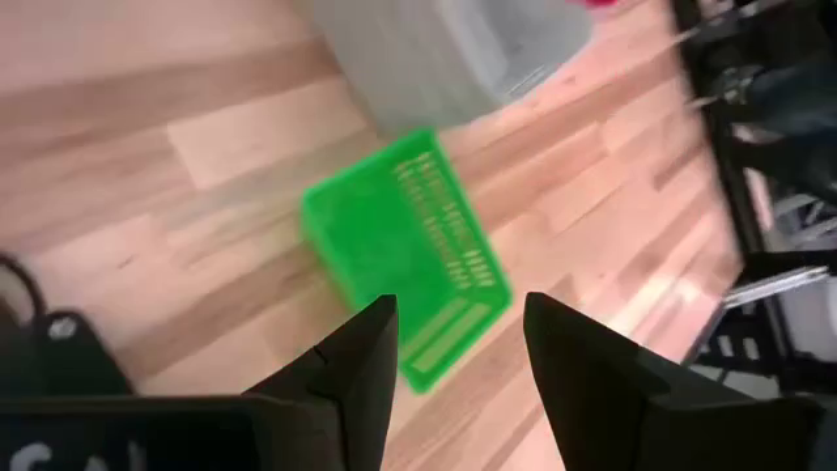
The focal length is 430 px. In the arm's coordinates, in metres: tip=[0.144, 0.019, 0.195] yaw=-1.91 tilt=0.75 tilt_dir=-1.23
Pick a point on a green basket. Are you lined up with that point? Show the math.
Green basket: pixel (394, 233)
Going straight down, the gripper lands at: (251, 293)
Error right in the image ≈ 0.109 m
Error up in the image ≈ 0.047 m
Image right, in the arm's axes = (cos(yaw), sin(yaw)) = (cos(-1.91), sin(-1.91)) = (-0.333, -0.943)
Image up, in the arm's axes = (-sin(yaw), cos(yaw)) = (0.943, -0.333)
Move = error right · image right + error up · image up = 0.109 · (-0.333, -0.943) + 0.047 · (0.943, -0.333) = (0.008, -0.118) m
New position = tip + move = (0.144, 0.019) + (0.008, -0.118) = (0.152, -0.099) m
Distance to move = √(0.008² + (-0.118)²) = 0.118 m
Lined up (within 0.02 m)? 0.118 ≥ 0.02, so no
